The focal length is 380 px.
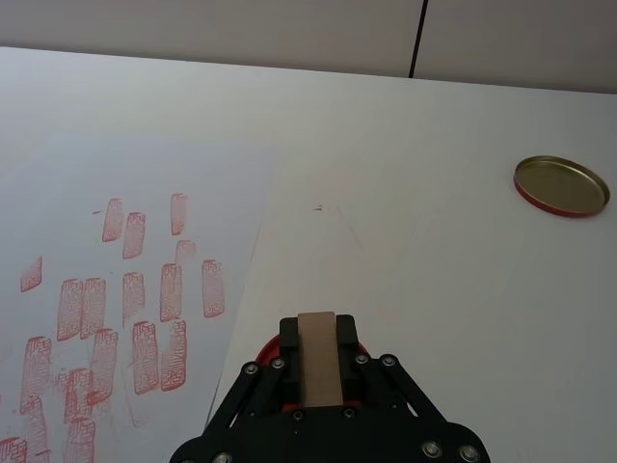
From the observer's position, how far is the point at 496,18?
0.382 meters

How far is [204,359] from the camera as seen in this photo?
0.719 feet

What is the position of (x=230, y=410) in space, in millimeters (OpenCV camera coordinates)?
(-26, 58, 122)

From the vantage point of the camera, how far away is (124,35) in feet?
1.462

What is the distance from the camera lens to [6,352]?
21.5 cm

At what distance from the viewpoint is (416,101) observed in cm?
38.2

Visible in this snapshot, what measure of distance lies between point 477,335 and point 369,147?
0.588 feet

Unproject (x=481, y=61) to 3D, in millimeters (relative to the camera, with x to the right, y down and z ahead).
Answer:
(187, -186, 411)

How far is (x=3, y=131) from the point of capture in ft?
1.071

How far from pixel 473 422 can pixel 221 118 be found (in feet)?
1.009

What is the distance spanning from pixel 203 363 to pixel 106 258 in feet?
0.340

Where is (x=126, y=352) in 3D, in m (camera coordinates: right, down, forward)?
(-0.107, 0.071, 0.220)

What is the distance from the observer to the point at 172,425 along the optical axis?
0.195 m

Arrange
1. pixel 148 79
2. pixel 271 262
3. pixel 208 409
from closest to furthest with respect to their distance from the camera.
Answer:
pixel 208 409 → pixel 271 262 → pixel 148 79

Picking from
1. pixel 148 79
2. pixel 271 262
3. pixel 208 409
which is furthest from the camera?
pixel 148 79

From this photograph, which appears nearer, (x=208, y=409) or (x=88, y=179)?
(x=208, y=409)

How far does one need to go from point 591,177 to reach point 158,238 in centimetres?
35.0

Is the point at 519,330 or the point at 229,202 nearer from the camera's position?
the point at 519,330

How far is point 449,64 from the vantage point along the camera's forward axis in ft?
1.372

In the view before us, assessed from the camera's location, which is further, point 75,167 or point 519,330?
point 75,167

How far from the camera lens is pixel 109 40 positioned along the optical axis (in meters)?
0.452

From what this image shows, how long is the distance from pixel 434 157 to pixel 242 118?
178 mm

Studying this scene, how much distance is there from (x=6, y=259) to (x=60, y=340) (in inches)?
3.10
